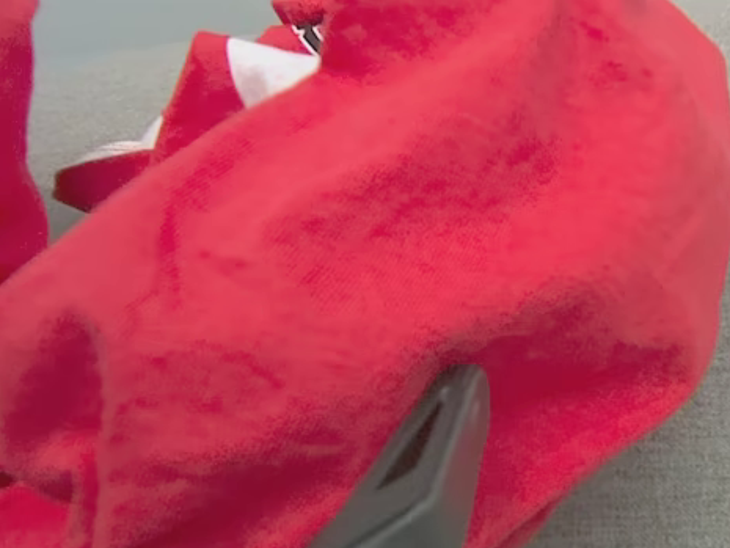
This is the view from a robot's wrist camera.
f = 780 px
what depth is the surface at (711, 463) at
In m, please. 0.153m.
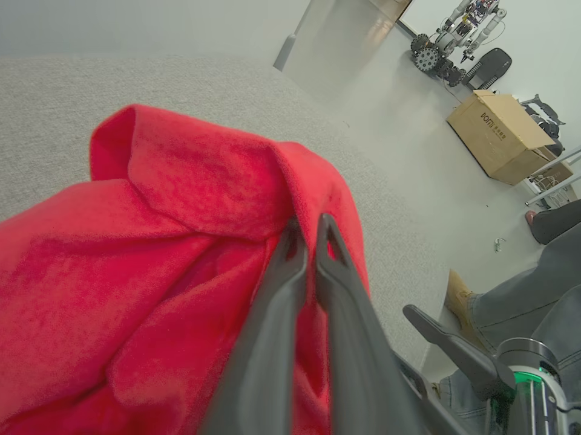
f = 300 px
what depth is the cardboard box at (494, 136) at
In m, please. 1.980m.
